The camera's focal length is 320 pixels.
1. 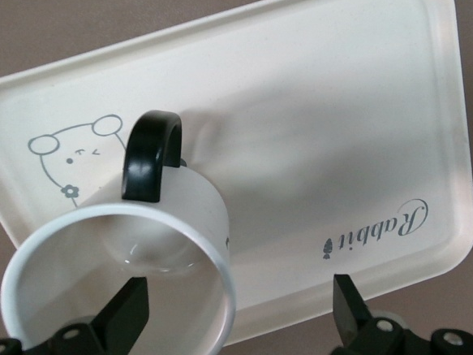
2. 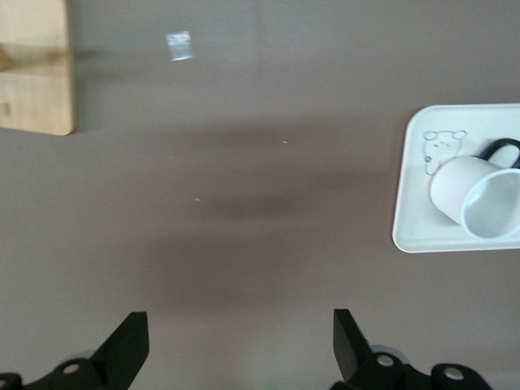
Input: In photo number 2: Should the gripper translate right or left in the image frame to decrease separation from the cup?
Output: right
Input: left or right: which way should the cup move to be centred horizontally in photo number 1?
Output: right
